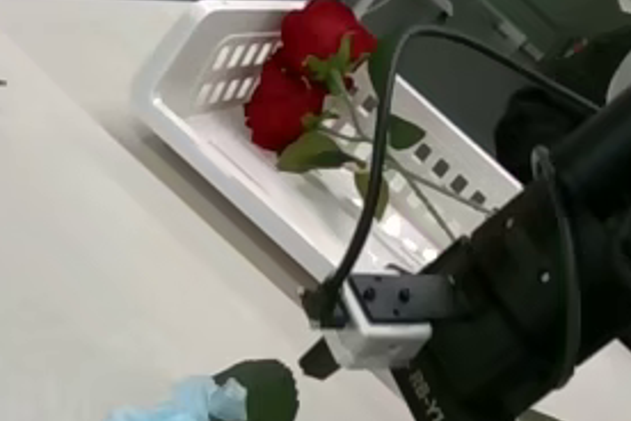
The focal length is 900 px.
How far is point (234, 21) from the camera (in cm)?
76.0
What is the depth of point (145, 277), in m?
0.616
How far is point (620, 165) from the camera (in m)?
0.386
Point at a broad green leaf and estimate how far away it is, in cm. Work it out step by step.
Location: (309, 149)
Opposite edges: (280, 156), (341, 146)
Span in pixels = √((341 - 280)² + (156 - 146)²) = 62 px
Physical span ≈ 5.8 cm
Depth = focal length · physical span / span in pixels = 900 · 5.8 / 62 = 84.2 cm
